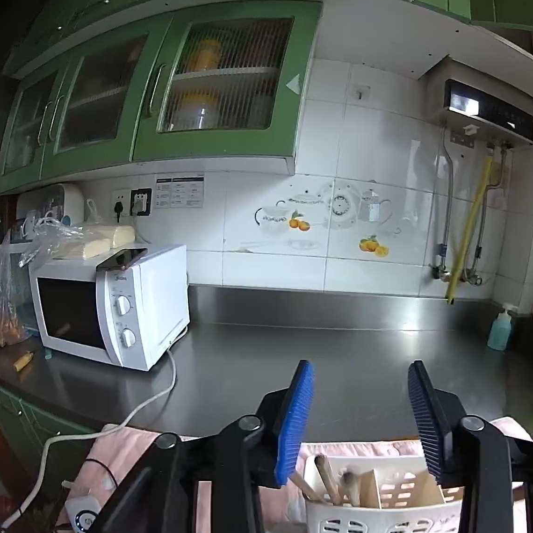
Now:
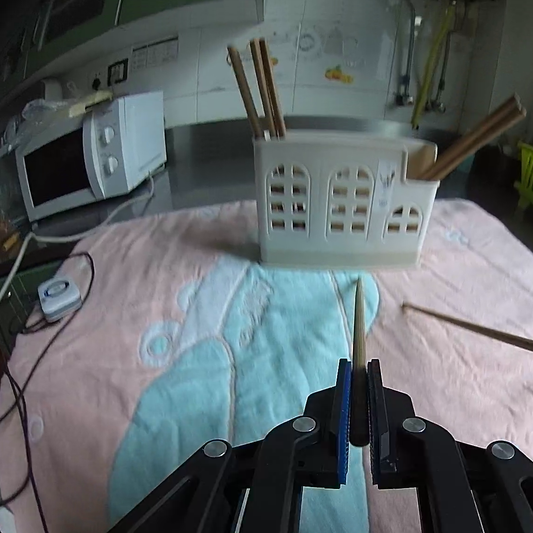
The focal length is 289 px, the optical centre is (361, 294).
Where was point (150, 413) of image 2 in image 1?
out of view
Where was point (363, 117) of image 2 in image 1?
[397, 294]
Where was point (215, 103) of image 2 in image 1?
[241, 267]
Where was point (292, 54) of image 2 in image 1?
[325, 219]
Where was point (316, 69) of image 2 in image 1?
[350, 239]
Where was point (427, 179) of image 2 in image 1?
hidden
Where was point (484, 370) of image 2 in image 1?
out of view
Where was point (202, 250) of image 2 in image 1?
hidden
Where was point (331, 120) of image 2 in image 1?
[365, 298]
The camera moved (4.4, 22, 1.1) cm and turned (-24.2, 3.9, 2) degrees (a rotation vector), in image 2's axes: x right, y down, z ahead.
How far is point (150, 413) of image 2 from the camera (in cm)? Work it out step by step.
Match in image 1: out of view, so can't triangulate
Depth ≈ 15.9 cm
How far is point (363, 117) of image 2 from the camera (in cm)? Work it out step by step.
Match in image 1: (397, 294)
Lens distortion: too large to triangulate
Depth ≈ 88.8 cm
